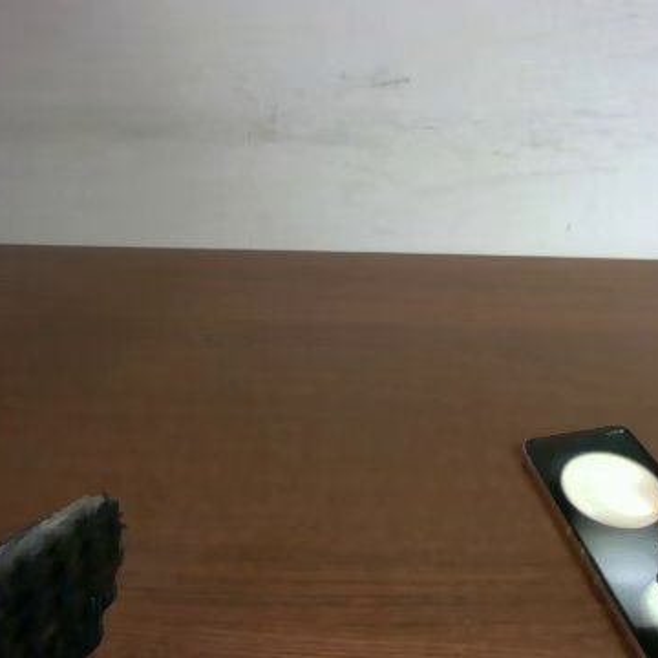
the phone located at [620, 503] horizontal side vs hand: right
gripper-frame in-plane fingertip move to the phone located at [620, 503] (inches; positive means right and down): [4.6, 6.0]
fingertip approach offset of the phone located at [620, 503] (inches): 6.9
